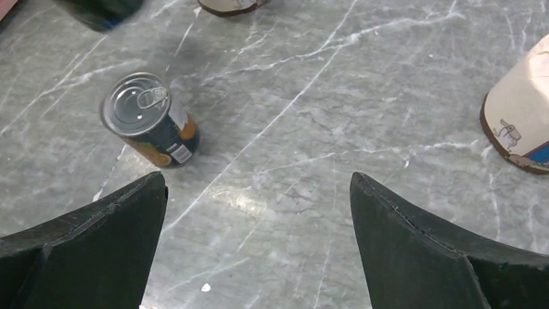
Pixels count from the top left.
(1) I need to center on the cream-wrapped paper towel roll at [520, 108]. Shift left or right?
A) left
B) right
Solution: B) right
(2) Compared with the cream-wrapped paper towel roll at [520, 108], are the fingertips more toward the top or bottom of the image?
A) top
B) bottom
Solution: B) bottom
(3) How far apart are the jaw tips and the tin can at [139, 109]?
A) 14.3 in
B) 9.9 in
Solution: B) 9.9 in
